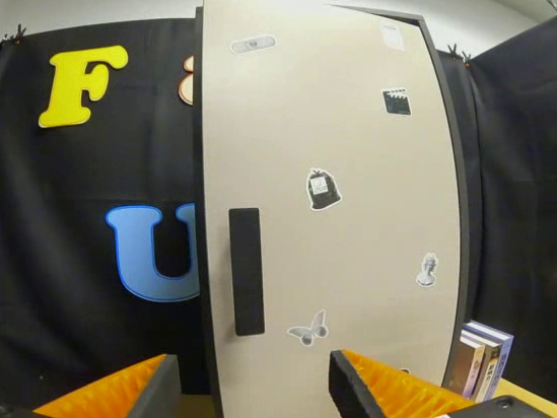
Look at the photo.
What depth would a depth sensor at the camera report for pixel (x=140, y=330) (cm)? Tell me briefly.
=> Roughly 80.4 centimetres.
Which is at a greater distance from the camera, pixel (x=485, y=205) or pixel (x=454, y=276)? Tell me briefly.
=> Pixel (x=485, y=205) is deeper.
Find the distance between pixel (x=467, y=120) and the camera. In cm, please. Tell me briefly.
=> Roughly 118.5 centimetres.
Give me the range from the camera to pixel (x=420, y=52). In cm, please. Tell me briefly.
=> About 45.0 centimetres from the camera.
